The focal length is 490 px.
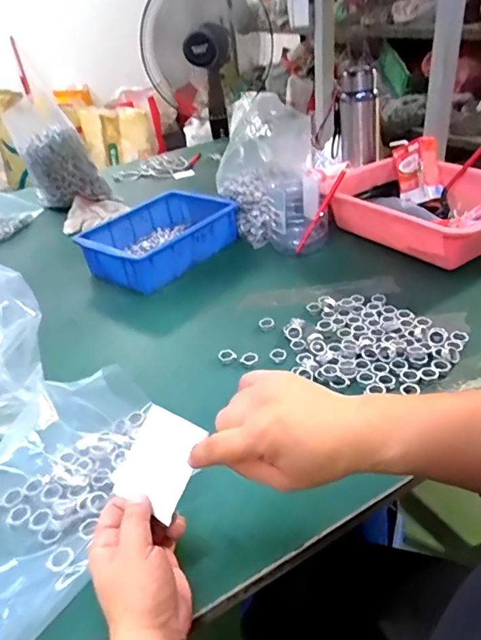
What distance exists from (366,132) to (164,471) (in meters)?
0.75

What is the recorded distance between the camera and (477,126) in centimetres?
200.8

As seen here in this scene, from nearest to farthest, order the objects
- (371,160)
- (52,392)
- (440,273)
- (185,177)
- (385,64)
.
(52,392)
(440,273)
(371,160)
(185,177)
(385,64)

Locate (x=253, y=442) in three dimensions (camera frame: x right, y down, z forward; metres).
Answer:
(0.008, 0.078, 0.316)

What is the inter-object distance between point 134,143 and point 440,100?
1872 millimetres

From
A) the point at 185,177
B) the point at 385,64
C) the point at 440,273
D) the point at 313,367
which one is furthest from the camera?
the point at 385,64

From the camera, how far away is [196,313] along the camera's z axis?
2.516ft

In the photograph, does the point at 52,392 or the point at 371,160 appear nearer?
the point at 52,392

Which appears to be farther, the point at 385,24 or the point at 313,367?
the point at 385,24

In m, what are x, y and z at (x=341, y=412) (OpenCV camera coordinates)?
(0.070, 0.064, 0.344)

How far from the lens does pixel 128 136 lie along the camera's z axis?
93.86 inches

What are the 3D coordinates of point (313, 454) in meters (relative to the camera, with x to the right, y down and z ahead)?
(0.046, 0.086, 0.315)

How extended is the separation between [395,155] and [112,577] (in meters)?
0.82

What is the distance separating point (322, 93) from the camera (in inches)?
41.17

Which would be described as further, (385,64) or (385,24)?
(385,64)

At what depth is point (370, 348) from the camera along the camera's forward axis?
1.926ft

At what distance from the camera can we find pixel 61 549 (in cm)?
41.4

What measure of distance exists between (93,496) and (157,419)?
126mm

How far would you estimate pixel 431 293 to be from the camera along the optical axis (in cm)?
70.8

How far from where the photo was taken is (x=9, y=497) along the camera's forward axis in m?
0.47

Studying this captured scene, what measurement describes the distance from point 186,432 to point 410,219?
19.22 inches

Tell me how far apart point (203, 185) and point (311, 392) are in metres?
0.95

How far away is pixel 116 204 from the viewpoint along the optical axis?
1064 mm
